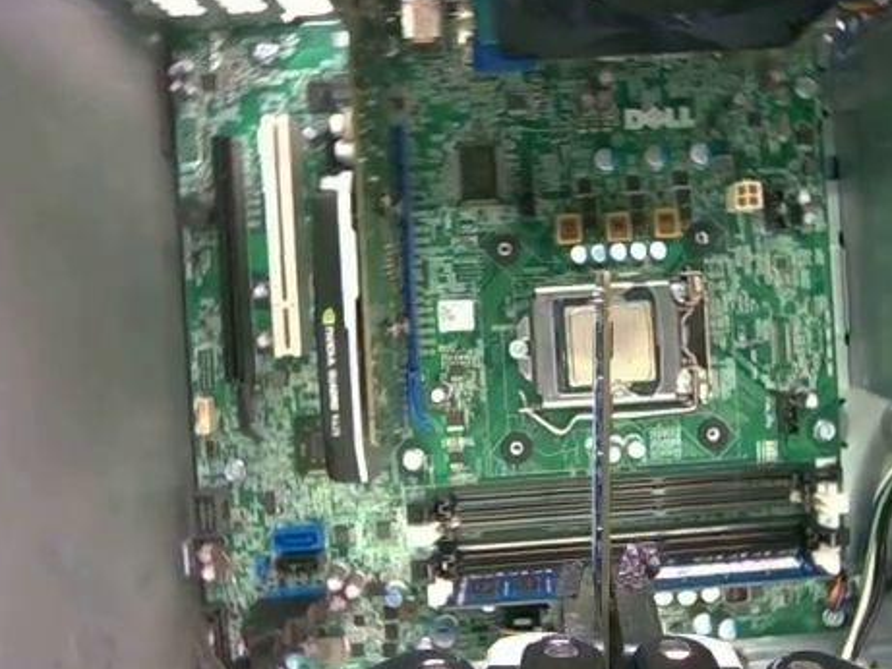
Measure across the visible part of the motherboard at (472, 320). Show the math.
Physical size ≈ 24.4 cm
Edges: (189, 332), (832, 305)
Apparent size = √((832 - 189)² + (332 - 305)²) = 644 px
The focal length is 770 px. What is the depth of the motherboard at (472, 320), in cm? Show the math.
Distance = focal length × physical size / apparent size = 770 × 24.4 / 644 = 29.2 cm
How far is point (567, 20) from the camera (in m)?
0.23
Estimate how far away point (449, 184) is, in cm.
28.9
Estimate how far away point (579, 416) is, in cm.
28.8
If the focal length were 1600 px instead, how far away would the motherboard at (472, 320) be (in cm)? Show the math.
Distance = focal length × physical size / apparent size = 1600 × 24.4 / 644 = 60.6 cm
